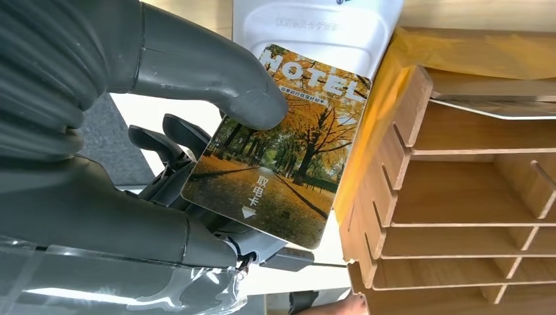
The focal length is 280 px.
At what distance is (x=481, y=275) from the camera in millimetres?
209

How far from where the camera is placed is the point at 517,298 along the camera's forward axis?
221 mm

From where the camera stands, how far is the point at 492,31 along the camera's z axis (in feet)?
0.612

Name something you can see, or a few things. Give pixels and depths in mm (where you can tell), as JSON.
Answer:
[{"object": "white reader", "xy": [322, 29]}, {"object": "wooden organizer", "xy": [458, 197], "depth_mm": 207}, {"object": "card", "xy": [279, 147]}]

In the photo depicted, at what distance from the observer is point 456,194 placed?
209 mm

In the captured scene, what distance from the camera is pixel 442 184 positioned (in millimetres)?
217

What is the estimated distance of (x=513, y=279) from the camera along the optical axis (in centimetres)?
20.5

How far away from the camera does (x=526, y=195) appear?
0.192 metres

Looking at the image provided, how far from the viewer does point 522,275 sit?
0.207 m
